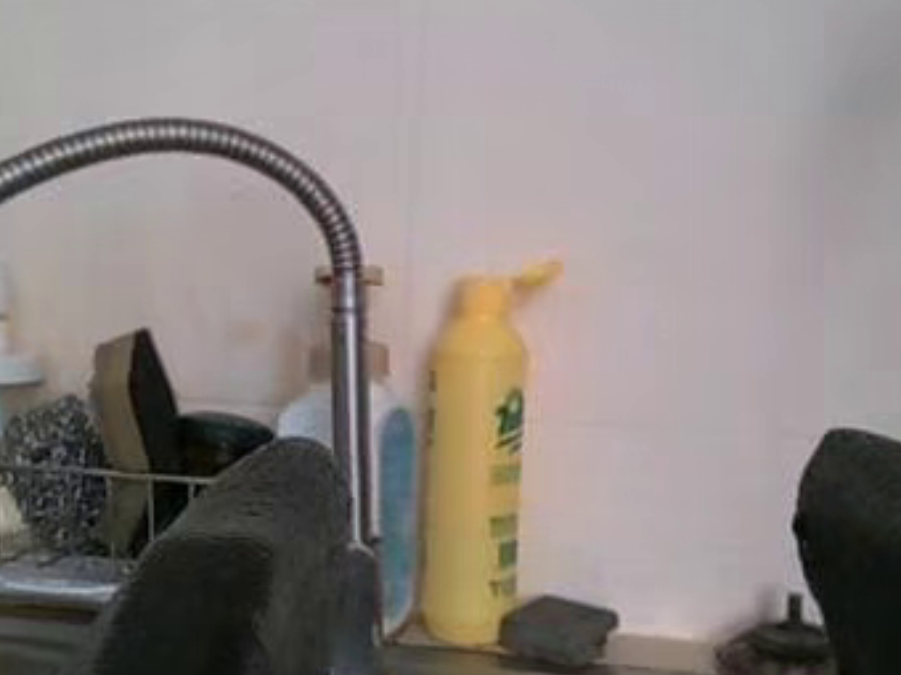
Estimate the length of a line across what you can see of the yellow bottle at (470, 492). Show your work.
Actual size ~ 19.4 cm
Edges: (451, 645), (499, 275)
Size in pixels = sqrt((499 - 451)**2 + (645 - 275)**2) = 373 px
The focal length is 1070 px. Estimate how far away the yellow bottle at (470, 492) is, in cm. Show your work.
Distance = focal length * actual size / size in pixels = 1070 * 19.4 / 373 = 55.7 cm
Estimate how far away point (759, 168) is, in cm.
55.8
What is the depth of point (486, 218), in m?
0.585
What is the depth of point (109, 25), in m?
0.621
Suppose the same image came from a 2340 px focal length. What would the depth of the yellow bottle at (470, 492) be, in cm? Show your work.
Distance = focal length * actual size / size in pixels = 2340 * 19.4 / 373 = 121.7 cm
